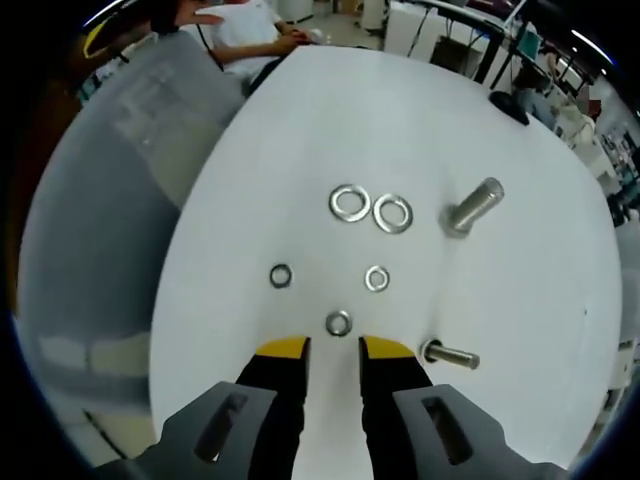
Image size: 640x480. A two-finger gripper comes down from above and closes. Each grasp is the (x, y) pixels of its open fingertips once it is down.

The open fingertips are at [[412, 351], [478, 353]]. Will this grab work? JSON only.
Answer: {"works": true}

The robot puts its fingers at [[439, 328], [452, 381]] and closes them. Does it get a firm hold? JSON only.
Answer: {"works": true}

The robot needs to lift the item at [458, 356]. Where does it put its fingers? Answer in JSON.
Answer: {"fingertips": [[425, 370], [469, 339]]}

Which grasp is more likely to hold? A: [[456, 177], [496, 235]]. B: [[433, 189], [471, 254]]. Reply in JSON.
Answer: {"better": "A", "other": "misses"}

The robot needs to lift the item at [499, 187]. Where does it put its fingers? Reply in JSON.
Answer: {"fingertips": [[460, 192], [485, 225]]}

